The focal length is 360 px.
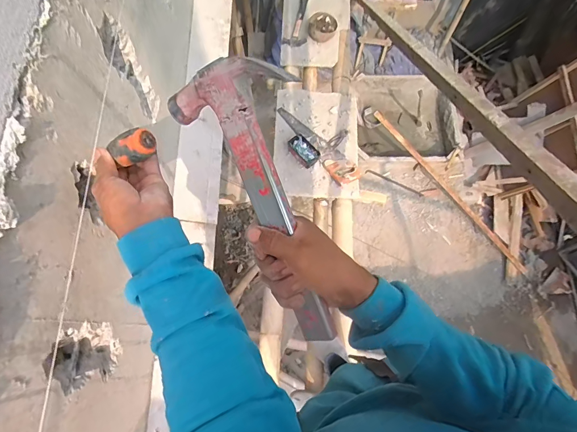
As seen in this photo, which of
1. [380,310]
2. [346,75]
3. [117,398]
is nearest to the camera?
[380,310]

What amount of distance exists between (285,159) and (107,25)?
1020mm

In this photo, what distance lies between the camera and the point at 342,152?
1.511 meters

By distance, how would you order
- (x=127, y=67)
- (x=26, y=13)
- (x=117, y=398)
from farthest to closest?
1. (x=127, y=67)
2. (x=117, y=398)
3. (x=26, y=13)

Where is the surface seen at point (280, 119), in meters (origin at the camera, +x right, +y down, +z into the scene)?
(-0.033, -0.418, 1.546)

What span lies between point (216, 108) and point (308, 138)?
1.222 metres

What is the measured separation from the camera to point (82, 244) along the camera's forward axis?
44.1 cm

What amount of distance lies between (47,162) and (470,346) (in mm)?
482

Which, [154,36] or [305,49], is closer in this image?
[154,36]

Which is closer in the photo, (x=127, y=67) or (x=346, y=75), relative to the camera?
(x=127, y=67)

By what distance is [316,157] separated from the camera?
4.844 feet

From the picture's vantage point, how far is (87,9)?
463 millimetres

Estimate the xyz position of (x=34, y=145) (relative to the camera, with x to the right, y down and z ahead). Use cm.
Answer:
(-26.7, -7.4, 37.4)

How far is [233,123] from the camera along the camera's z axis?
325 mm

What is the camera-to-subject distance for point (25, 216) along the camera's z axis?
1.185 ft

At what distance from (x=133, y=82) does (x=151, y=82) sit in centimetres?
4.5

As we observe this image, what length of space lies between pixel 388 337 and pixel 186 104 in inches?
11.46

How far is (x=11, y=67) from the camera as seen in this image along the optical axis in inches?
13.77

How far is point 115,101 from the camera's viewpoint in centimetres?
52.4

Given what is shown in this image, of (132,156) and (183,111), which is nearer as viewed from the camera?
(183,111)

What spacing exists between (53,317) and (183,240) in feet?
0.586

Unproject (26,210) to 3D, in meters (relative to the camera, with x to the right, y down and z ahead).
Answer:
(-0.266, -0.006, 0.362)

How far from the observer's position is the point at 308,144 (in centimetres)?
149.8
